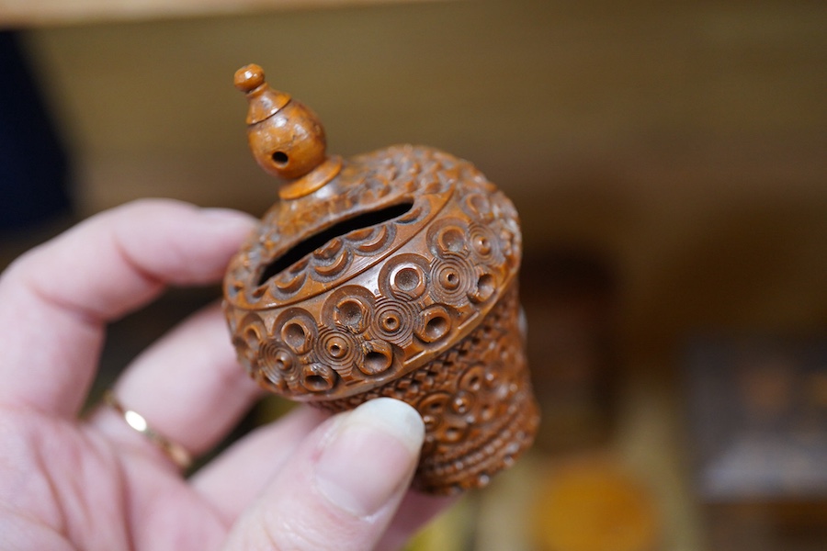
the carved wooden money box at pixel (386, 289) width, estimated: 44 millimetres
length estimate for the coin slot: 27 millimetres
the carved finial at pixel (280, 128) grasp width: 10 millimetres
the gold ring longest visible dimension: 21 millimetres
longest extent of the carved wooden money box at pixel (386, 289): 68 millimetres
